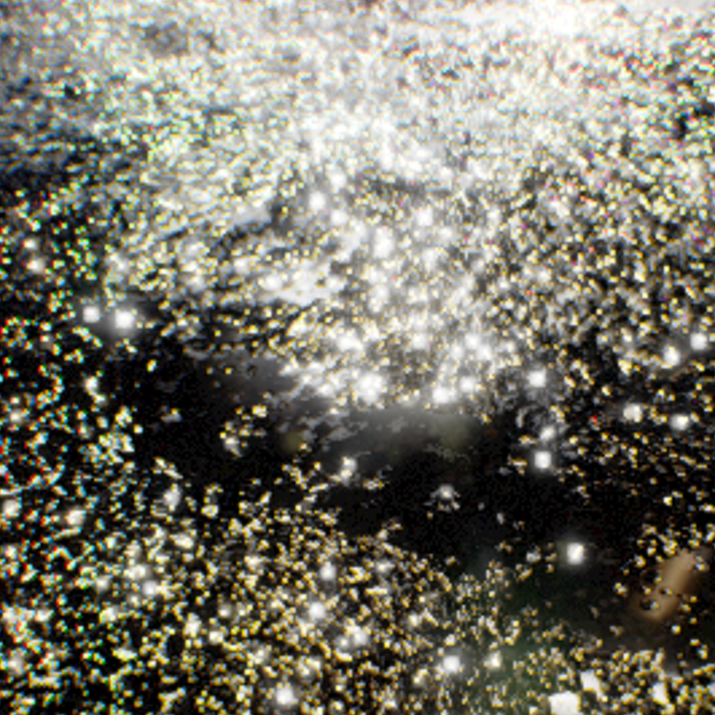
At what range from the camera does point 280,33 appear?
248 cm

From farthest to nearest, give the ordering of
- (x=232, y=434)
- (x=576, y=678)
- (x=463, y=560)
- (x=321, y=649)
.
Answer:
(x=232, y=434), (x=463, y=560), (x=321, y=649), (x=576, y=678)

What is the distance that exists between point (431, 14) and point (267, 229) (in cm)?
116

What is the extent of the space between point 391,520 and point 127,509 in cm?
34

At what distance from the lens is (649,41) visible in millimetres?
2244

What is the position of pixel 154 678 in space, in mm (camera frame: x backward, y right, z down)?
(-912, -215, 345)

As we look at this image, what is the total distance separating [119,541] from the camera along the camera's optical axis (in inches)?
42.4

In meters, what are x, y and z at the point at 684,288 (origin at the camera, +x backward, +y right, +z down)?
(-1.38, 0.53, -0.11)

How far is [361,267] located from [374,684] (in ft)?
2.68

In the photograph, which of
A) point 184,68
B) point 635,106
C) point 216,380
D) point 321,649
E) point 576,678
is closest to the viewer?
point 576,678

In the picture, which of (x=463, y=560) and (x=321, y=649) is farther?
(x=463, y=560)

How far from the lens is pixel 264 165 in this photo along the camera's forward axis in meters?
1.87

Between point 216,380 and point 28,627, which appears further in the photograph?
point 216,380

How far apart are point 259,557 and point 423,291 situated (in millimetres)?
589

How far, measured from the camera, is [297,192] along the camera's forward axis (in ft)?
5.78

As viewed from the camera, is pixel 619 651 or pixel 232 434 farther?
pixel 232 434

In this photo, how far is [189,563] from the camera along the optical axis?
1036 mm

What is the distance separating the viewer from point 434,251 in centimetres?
155

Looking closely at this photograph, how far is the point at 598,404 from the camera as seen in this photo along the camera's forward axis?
1181 millimetres

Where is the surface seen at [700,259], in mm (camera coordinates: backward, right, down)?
(-1445, 586, -164)

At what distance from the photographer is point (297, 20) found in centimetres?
256

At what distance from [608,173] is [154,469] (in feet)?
3.49

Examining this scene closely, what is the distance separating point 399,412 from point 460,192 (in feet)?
2.11
